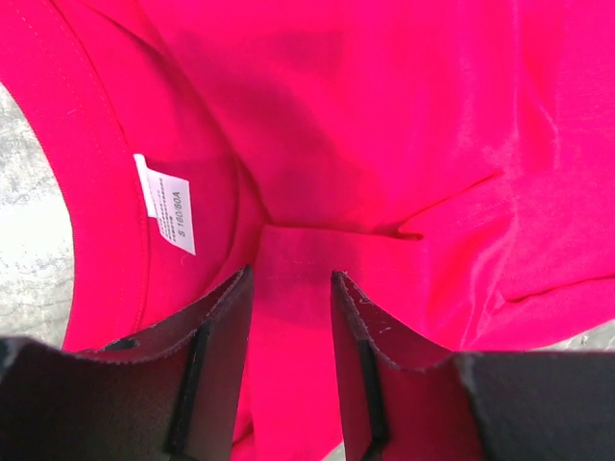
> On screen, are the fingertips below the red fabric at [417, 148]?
Yes.
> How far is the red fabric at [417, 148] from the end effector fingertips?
82 millimetres.
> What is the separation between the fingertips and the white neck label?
58 millimetres.
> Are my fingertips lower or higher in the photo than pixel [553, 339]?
Higher.
